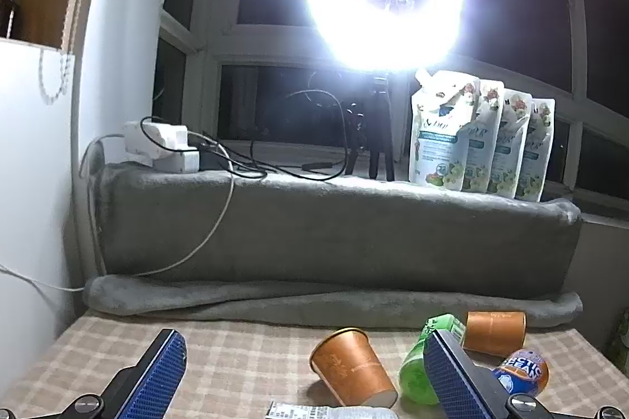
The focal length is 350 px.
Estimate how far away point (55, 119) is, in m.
0.385
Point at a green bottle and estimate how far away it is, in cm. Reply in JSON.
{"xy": [416, 386], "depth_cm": 33.3}
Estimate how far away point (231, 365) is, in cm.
38.3
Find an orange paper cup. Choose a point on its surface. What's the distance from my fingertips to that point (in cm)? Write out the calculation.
Where the fingertips would meet: pixel (305, 330), depth ≈ 13.1 cm
Orange paper cup: pixel (344, 361), depth ≈ 32.7 cm
Ahead = object depth - fingertip depth = 32.7 - 13.1 = 19.6 cm
Right of the fingertips ≈ 3.9 cm
Down from the fingertips ≈ 8.5 cm
Straight-line distance = sqrt(ahead^2 + right^2 + down^2) = sqrt(19.6^2 + 3.9^2 + 8.5^2) = 21.7 cm
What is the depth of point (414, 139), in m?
0.609
